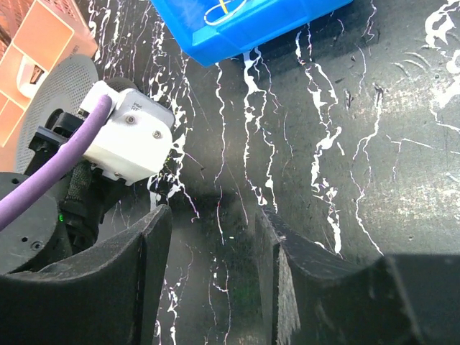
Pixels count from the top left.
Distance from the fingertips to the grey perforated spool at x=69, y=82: 33.1 cm.
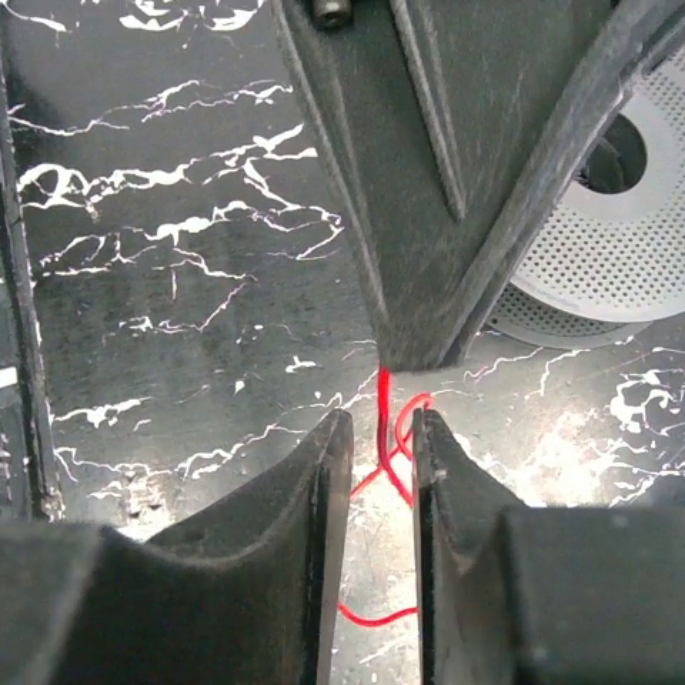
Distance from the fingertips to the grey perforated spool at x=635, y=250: 22.8 cm.
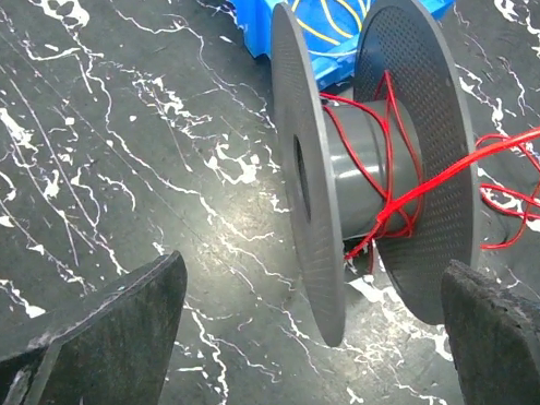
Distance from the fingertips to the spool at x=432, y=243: 11.7 cm.
